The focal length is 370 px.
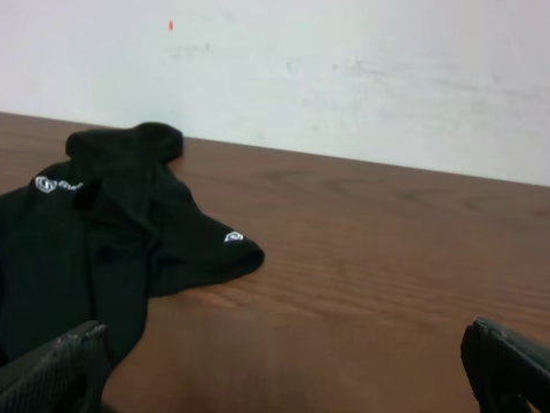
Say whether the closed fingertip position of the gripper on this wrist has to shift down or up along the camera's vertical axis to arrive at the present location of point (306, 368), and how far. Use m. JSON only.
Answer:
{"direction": "down", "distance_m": 0.086}

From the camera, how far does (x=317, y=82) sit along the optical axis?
0.559 meters

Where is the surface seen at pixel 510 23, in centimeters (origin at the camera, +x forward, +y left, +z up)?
(49.8, -32.7, 25.3)

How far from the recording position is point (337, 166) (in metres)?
0.585

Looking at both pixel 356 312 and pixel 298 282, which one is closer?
pixel 356 312

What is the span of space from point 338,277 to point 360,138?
0.308 meters

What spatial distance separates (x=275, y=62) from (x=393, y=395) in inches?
18.03

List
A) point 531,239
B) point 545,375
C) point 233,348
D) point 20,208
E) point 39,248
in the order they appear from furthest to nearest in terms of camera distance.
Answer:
point 531,239 → point 20,208 → point 39,248 → point 233,348 → point 545,375

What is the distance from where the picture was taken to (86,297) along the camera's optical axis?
28.6cm

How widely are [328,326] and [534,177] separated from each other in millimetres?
526

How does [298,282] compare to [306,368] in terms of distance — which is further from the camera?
[298,282]

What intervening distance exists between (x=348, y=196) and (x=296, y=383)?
29.1 centimetres

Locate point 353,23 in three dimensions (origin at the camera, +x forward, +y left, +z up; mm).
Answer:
(515, -110, 256)

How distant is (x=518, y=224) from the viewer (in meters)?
0.497

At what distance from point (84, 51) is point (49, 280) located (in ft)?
1.329

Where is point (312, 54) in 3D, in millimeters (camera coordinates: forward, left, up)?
(539, -55, 221)

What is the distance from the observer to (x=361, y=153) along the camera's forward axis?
0.614m

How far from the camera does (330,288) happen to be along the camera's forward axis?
0.350 metres

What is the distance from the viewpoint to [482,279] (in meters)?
0.386

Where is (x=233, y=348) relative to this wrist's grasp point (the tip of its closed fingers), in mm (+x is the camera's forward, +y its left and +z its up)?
(187, 34, -73)

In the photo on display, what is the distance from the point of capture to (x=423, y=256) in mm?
410

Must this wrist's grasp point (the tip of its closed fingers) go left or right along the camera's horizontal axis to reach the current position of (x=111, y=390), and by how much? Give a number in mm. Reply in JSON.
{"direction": "left", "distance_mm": 109}

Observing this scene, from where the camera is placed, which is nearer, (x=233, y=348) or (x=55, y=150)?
(x=233, y=348)

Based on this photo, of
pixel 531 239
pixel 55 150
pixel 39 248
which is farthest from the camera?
pixel 55 150

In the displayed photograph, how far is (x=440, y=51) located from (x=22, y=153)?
0.595m

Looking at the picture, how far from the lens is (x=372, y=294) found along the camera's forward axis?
13.71 inches

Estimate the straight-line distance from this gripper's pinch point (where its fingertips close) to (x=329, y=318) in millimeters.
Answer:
235
